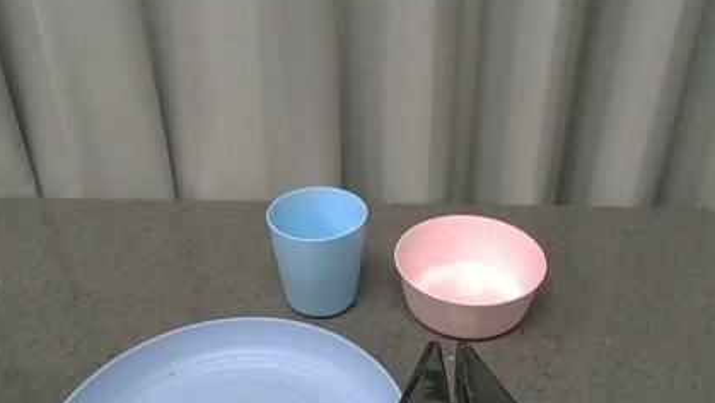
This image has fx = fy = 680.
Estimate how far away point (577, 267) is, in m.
0.607
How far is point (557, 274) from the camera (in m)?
0.596
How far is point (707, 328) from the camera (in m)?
0.533
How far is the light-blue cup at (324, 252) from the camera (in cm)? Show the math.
True size: about 6.5 cm
Edges: (275, 252), (362, 252)
Size in the image = 362 - 275 = 87 px
Depth = focal length * true size / size in the image = 680 * 6.5 / 87 = 50.8 cm
